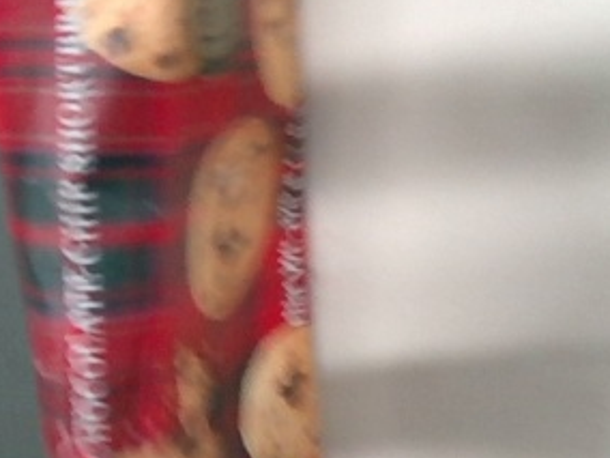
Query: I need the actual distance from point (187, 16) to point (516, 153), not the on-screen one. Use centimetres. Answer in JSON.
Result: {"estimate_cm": 10.3}
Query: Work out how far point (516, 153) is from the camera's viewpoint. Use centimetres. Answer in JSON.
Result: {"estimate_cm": 22.3}
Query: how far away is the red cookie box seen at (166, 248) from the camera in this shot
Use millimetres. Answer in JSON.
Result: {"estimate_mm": 166}
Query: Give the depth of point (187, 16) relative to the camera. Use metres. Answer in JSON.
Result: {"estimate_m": 0.160}
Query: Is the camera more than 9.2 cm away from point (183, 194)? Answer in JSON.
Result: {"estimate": true}
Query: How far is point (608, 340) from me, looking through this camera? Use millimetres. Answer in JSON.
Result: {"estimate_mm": 229}
